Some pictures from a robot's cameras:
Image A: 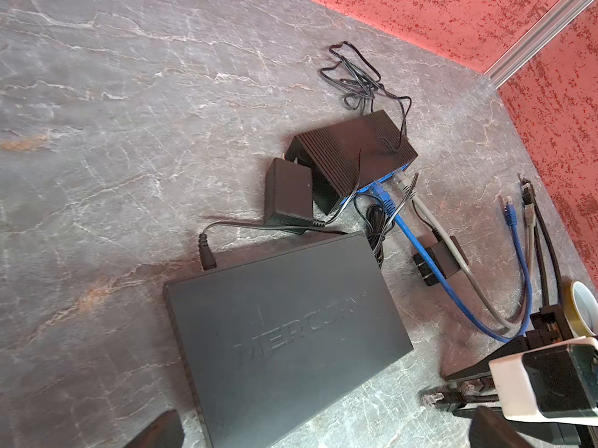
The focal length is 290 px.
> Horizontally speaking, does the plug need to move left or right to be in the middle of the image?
left
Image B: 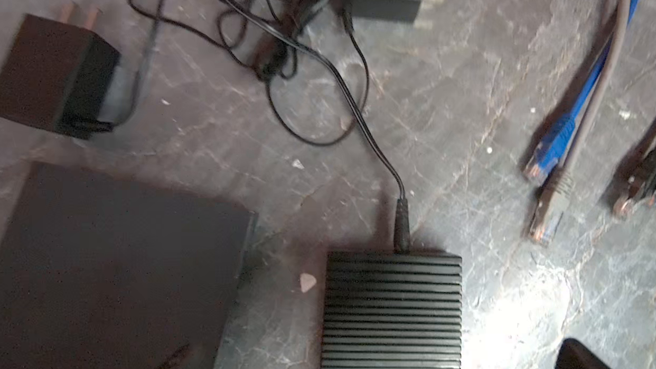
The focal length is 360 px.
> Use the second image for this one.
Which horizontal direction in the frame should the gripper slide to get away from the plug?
right
